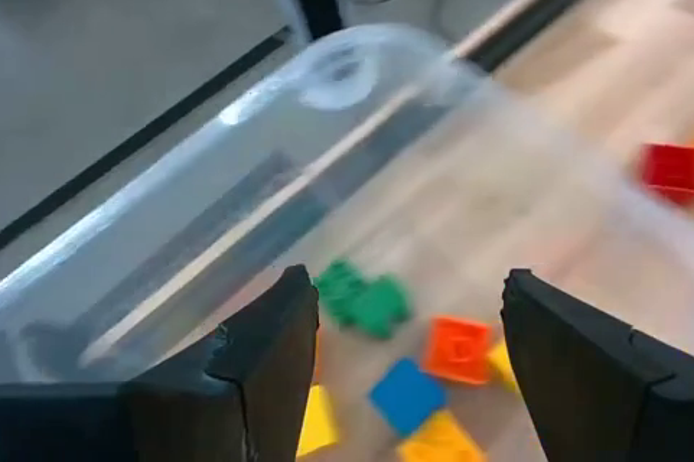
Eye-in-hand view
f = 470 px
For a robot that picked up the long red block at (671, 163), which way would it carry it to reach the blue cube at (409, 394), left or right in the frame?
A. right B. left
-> B
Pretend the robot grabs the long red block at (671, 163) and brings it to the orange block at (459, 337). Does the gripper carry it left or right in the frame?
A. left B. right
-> A
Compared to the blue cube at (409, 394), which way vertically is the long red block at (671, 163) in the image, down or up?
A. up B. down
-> A
